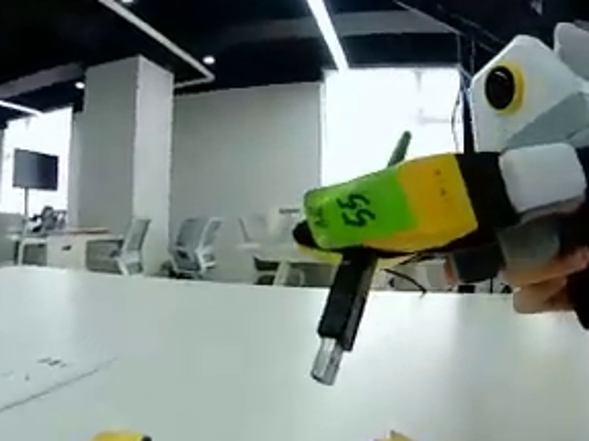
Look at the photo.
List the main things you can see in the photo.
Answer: white tables, office chairs, a screen, a pillar, windows, ceiling lights, a hand, a green and yellow device
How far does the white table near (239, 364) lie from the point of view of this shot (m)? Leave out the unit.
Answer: 0.32
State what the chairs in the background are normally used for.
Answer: sitting on
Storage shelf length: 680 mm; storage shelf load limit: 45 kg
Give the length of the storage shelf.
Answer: 680 mm
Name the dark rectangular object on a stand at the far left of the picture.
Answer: a screen
